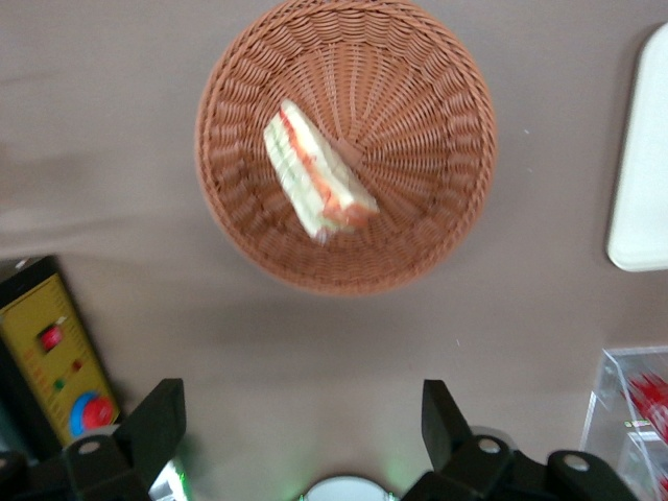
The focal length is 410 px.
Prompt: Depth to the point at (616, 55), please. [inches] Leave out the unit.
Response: 15.7

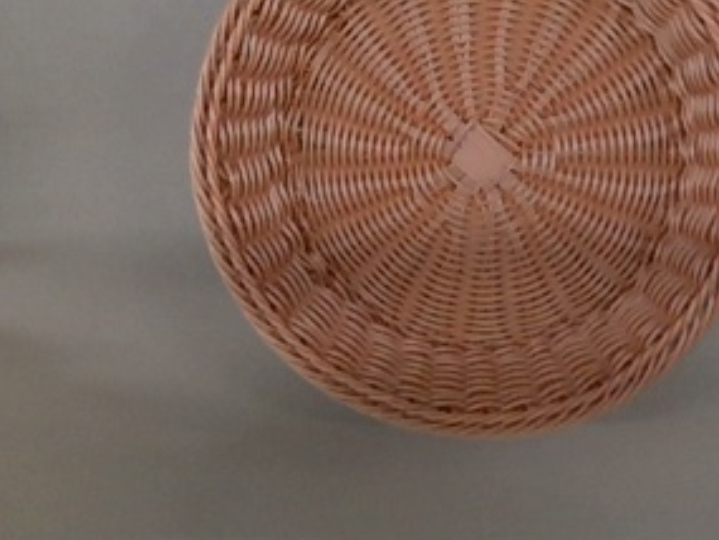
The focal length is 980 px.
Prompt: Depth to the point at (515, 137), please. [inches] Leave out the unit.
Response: 20.6

